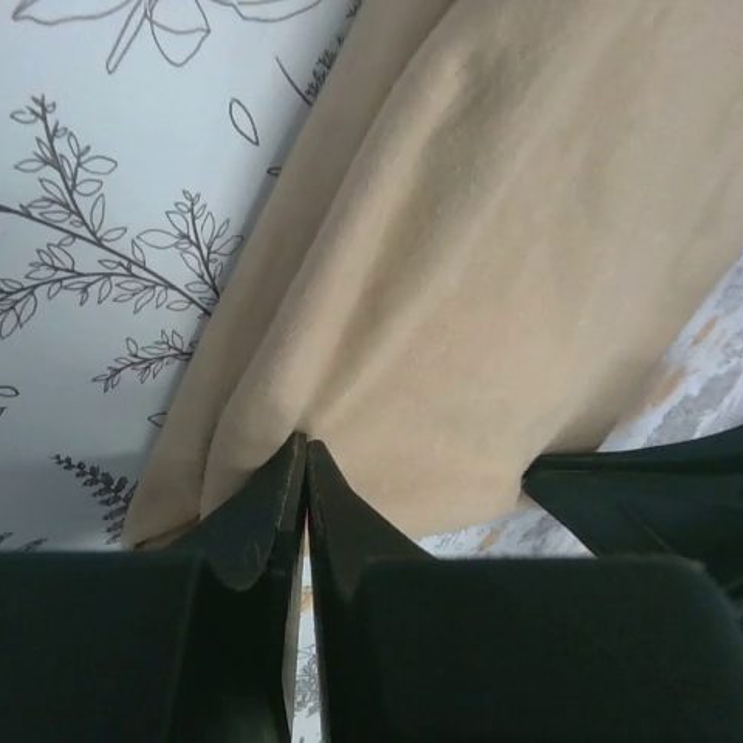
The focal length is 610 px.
Please estimate how far the tan cloth at (x=523, y=184) lies ahead of the gripper tips along its pointing axis. Report lengths in mm. Digits only. -> 52
If you want to line up with the tan cloth at (x=523, y=184), is it a left or a right move? -> right
